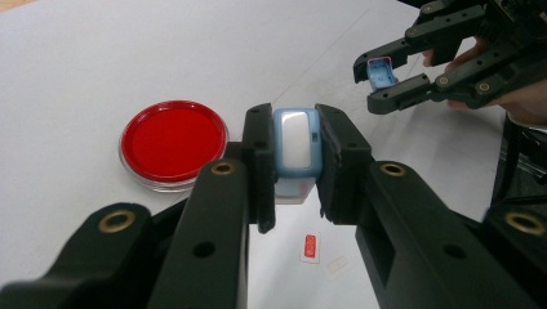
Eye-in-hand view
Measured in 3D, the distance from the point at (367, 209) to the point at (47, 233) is 19.5 centimeters.
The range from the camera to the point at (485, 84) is 17.1 centimeters.
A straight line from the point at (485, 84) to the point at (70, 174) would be 28.3 centimeters long.
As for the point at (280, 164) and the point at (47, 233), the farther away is the point at (47, 233).
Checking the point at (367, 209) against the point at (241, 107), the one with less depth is the point at (367, 209).
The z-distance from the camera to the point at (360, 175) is 8.5 centimeters.
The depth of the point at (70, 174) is 19.8 centimeters.
